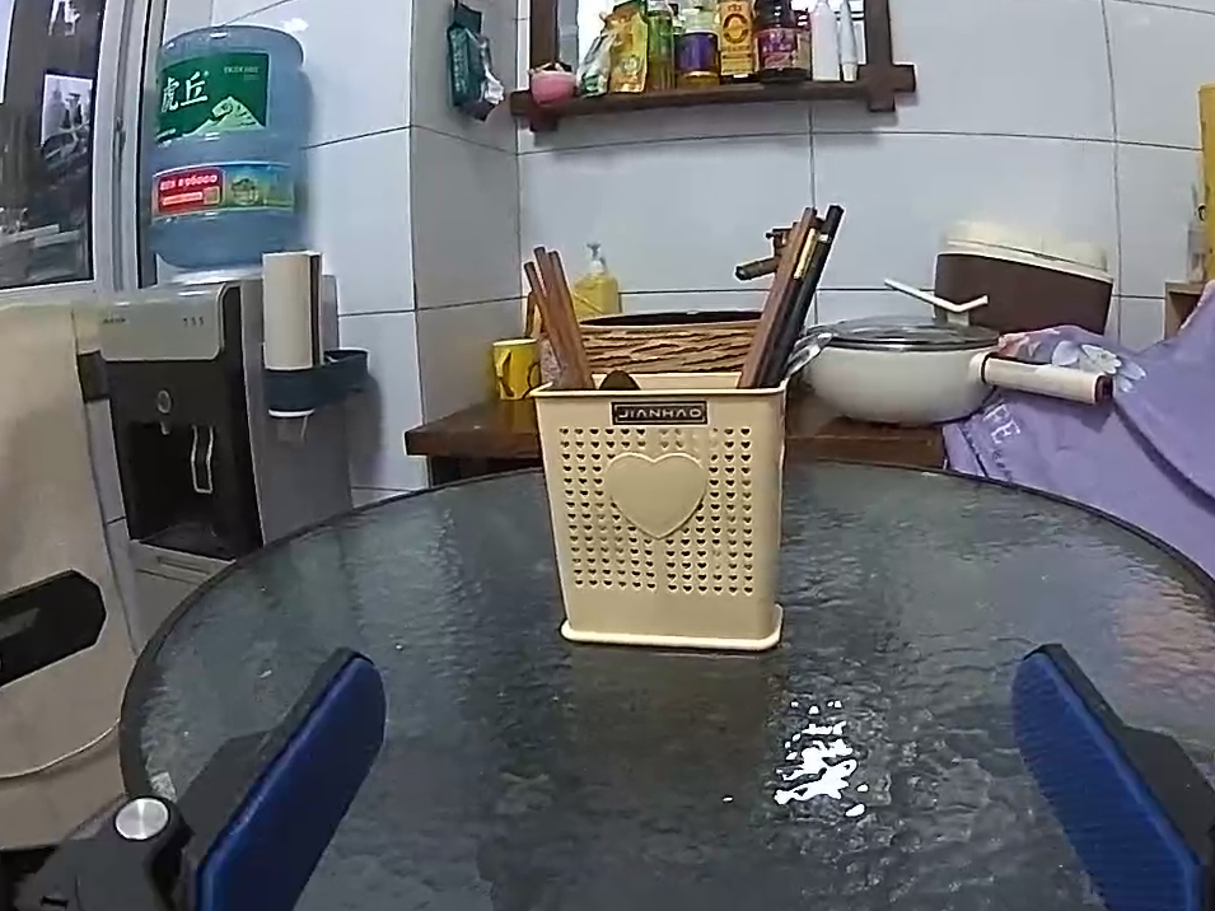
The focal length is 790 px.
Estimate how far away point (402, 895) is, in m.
0.24
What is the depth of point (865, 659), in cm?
43.6
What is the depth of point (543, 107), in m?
1.41
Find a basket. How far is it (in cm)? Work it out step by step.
Position in the image: (664, 479)
Edges: (550, 507), (779, 512)
Span in pixels = sqrt((779 - 550)**2 + (512 - 507)**2) = 229 px
Physical span ~ 13.3 cm
Depth = focal length * physical span / span in pixels = 790 * 13.3 / 229 = 45.9 cm
